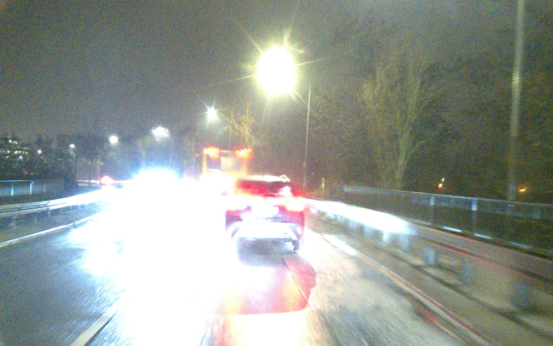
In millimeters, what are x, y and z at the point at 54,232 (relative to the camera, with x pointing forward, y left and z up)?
(13689, 6122, -1555)

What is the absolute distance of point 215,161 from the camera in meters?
26.9

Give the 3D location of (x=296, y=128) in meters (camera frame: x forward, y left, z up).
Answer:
(52.48, -2.11, 4.51)

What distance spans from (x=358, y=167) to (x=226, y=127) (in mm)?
14177

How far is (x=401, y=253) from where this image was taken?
9.60 metres

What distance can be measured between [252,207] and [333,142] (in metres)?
20.9

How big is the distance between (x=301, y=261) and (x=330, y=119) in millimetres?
17581

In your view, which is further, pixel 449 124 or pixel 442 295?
pixel 449 124

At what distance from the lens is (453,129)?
4744 cm

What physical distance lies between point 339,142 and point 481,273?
77.6ft

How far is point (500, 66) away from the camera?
2112cm

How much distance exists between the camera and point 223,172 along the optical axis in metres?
27.0

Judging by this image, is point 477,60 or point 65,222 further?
point 477,60

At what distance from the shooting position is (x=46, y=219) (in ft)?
51.7

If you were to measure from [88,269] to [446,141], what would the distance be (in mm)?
42803

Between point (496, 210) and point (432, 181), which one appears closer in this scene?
point (496, 210)

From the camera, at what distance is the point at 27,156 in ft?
173

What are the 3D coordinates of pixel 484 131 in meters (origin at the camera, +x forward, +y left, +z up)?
(19.12, -8.06, 1.54)

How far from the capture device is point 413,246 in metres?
9.49

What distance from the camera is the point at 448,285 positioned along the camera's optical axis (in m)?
6.61

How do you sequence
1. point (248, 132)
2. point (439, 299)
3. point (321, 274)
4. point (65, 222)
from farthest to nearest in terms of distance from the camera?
point (248, 132) > point (65, 222) > point (321, 274) > point (439, 299)

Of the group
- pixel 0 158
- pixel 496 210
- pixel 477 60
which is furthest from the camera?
pixel 0 158

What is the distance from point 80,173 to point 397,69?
27690 millimetres
